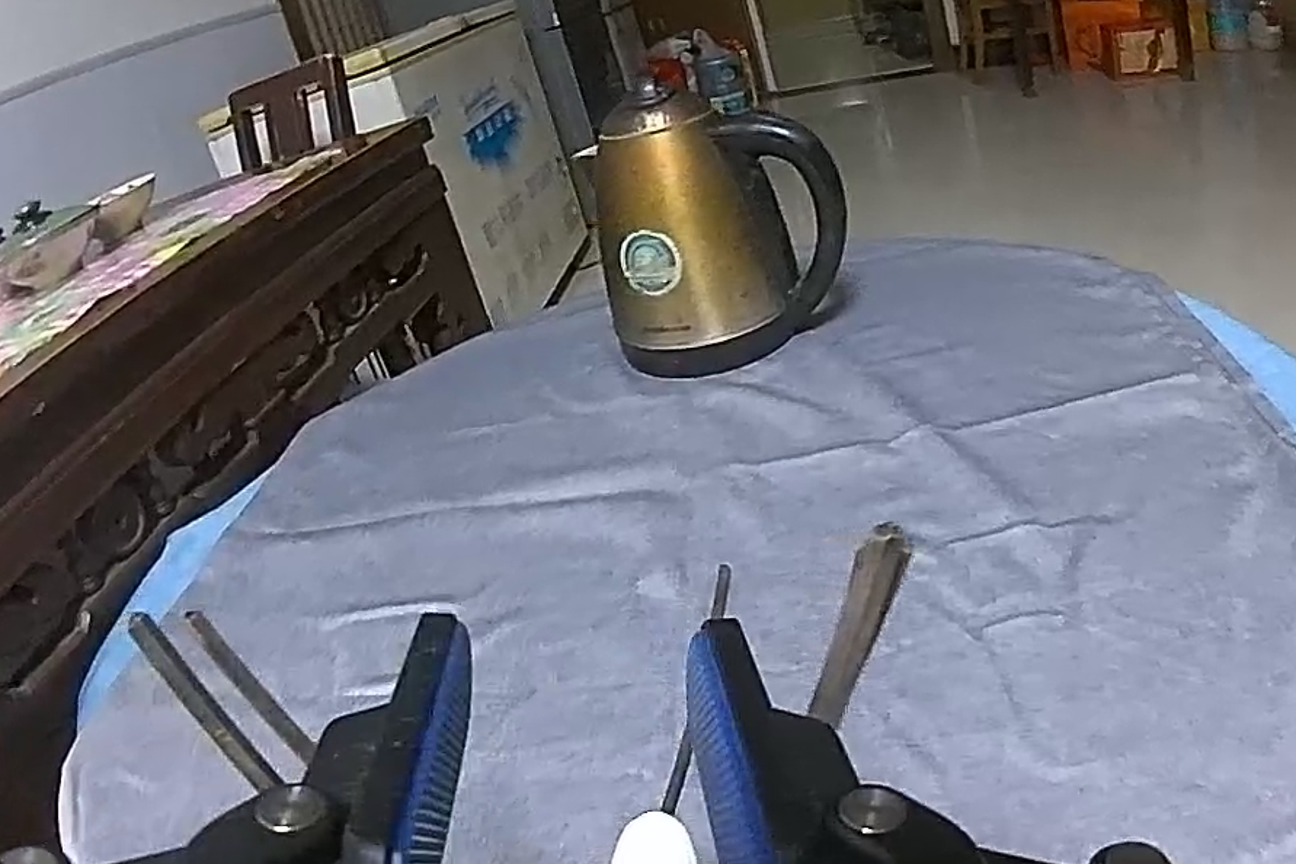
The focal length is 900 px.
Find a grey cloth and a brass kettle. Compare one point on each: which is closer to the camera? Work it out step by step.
Grey cloth: pixel (1148, 624), depth ≈ 34.7 cm
Brass kettle: pixel (703, 282), depth ≈ 66.6 cm
Depths: 34.7 < 66.6
Closer: grey cloth
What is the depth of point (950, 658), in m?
0.379
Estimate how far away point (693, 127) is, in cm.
63.9
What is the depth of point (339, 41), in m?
2.752
